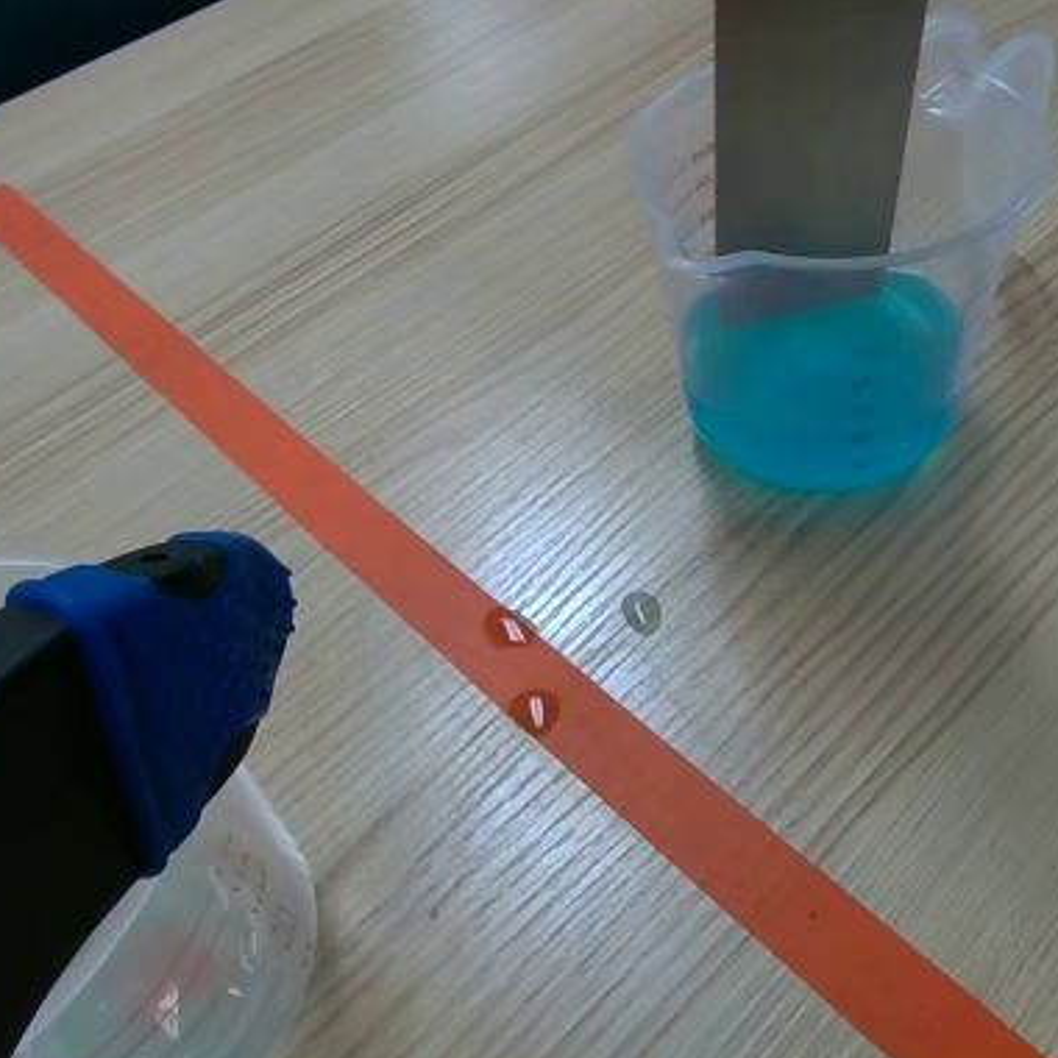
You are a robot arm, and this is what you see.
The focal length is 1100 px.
Is the little pale teal liquid slimmer than 4 centimeters?
No.

Down or up: in the picture, where is the little pale teal liquid compared with the strip?
up

what sideways direction should the strip move in to be centred in the image horizontally?
left

With the wrist camera held in place, toward which side should the little pale teal liquid be moved to centre it horizontally in the image?
left

